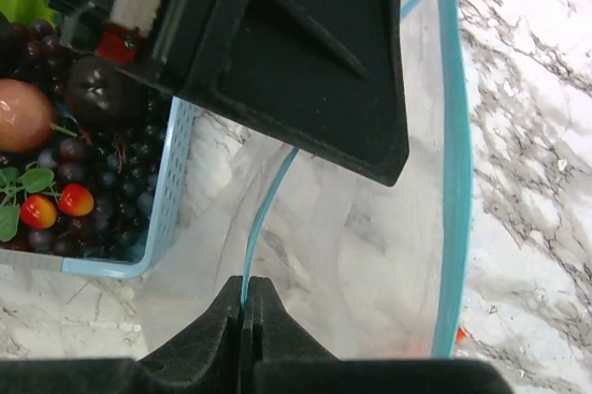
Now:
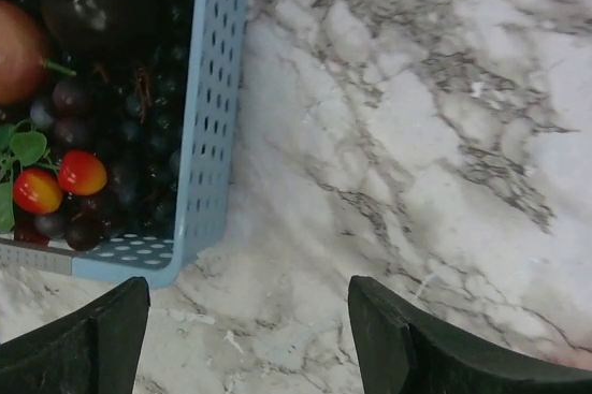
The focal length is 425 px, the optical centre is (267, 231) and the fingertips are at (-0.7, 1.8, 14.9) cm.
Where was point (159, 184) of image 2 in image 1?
[124, 219]
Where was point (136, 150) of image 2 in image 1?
[111, 192]
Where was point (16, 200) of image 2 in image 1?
[22, 215]
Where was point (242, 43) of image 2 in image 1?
[191, 129]
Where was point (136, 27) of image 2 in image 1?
[128, 110]
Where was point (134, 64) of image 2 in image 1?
[115, 135]
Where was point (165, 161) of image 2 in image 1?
[134, 200]
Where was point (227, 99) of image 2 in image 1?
[180, 163]
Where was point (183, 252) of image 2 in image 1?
[152, 253]
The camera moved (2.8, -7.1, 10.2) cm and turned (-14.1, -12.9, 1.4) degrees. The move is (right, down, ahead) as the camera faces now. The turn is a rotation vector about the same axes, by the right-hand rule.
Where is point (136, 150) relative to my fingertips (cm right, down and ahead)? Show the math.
Same point in image 1: (111, 192)
Lens distortion: small
Without the rotation = (111, 192) rotated by (14.1, 12.9, -1.4) degrees = (206, 90)
Disparity in x = 206 - 136 = 70 px
Pixels from centre = 206 - 267 = -61 px
Depth = (focal length · move right - pixels from centre · move ahead) / disparity = (425 · 2.8 - (-61) · 10.2) / 70 = (1190 - (-622.2)) / 70 = 1812.2 / 70 = 25.9 cm
Right of the camera = (x - centre x) · depth / focal length = (136 - 267) · 25.9 / 425 = -8.0 cm
Down from the camera = (y - centre y) · depth / focal length = (150 - 231) · 25.9 / 425 = -4.9 cm
Offset = (right, down, depth) - fingertips = (-8.0, -4.9, 25.9) - (-0.7, 1.8, 14.9) = (-7.3, -6.7, 11.0) cm
Is that point where the fingertips would close? no
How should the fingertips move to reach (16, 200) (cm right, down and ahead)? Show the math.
Same point in image 1: (22, 215)
Lens distortion: small
Without the rotation = (22, 215) rotated by (14.1, 12.9, -1.4) degrees = (129, 118)
Disparity in x = 129 - 16 = 113 px
Pixels from centre = 129 - 267 = -138 px
Depth = (focal length · move right - pixels from centre · move ahead) / disparity = (425 · 2.8 - (-138) · 10.2) / 113 = (1190 - (-1407.6)) / 113 = 2597.6 / 113 = 23.0 cm
Right of the camera = (x - centre x) · depth / focal length = (16 - 267) · 23.0 / 425 = -13.6 cm
Down from the camera = (y - centre y) · depth / focal length = (200 - 231) · 23.0 / 425 = -1.7 cm
Offset = (right, down, depth) - fingertips = (-13.6, -1.7, 23.0) - (-0.7, 1.8, 14.9) = (-12.9, -3.5, 8.1) cm
Is that point where the fingertips would close? no
